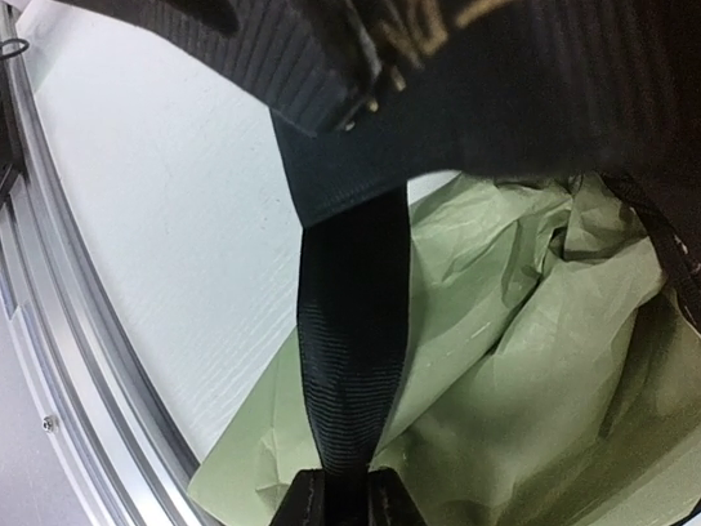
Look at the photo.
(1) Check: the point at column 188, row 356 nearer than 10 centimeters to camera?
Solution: No
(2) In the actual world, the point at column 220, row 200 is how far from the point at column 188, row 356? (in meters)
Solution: About 0.074 meters
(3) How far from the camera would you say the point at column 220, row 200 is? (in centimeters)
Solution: About 19.7 centimeters
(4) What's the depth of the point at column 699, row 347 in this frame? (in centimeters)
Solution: About 7.9 centimeters
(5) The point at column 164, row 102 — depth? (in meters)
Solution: About 0.222 meters
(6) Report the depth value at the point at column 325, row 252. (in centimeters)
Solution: About 8.4 centimeters
